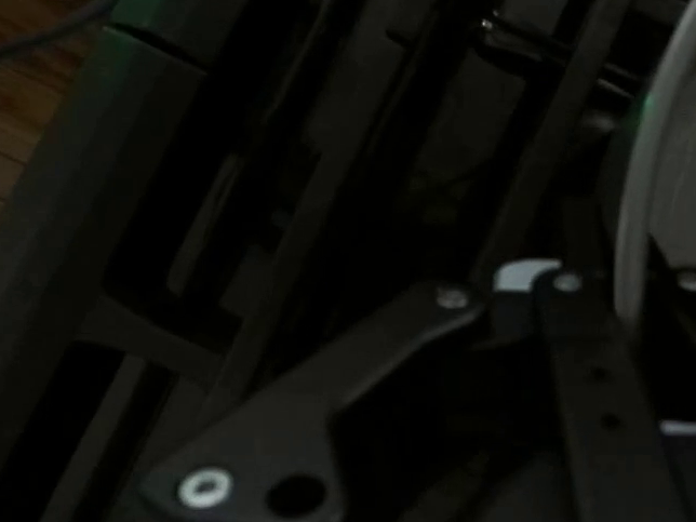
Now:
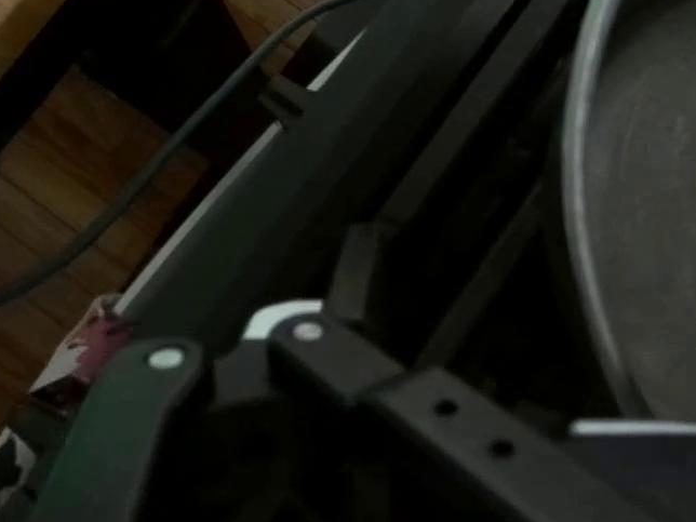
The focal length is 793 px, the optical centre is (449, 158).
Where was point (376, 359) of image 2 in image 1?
on the gripper
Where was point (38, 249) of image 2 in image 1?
hidden
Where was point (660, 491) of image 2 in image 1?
on the gripper
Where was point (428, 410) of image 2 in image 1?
on the gripper
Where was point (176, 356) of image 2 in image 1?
on the gripper
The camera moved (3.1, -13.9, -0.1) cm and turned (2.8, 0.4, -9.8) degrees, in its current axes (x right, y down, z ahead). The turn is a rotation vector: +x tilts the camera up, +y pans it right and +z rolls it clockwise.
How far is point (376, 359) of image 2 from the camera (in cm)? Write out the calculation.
Same point in image 1: it moves with the camera, so can't triangulate
Depth ≈ 10.5 cm
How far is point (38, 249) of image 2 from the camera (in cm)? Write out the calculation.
Same point in image 1: hidden, so can't triangulate
Depth ≈ 117.2 cm
